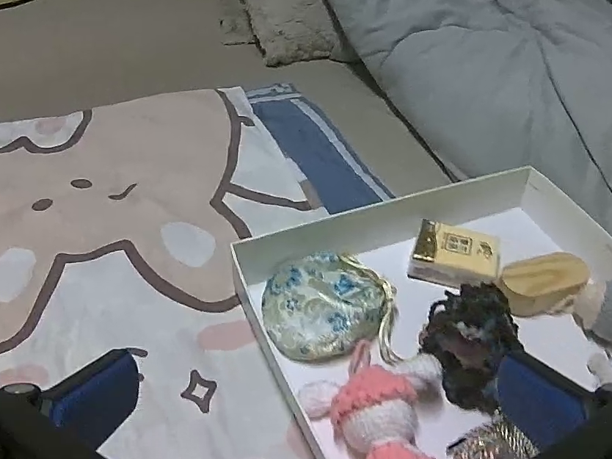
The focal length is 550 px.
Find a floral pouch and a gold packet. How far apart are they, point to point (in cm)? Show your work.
Floral pouch: pixel (323, 305), depth ≈ 39.0 cm
Gold packet: pixel (456, 252), depth ≈ 44.5 cm
Difference across the image ≈ 11.6 cm
Depth difference = 44.5 - 39.0 = 5.5 cm
Distance = √(difference across the image² + depth difference²) = √(11.6² + 5.5²) = 12.8 cm
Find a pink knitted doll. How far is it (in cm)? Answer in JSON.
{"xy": [386, 434], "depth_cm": 30.6}
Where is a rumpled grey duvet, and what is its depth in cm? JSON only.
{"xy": [577, 45], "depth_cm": 56.5}
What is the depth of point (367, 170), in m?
0.592
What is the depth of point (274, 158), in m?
0.560
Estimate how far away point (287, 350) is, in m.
0.387
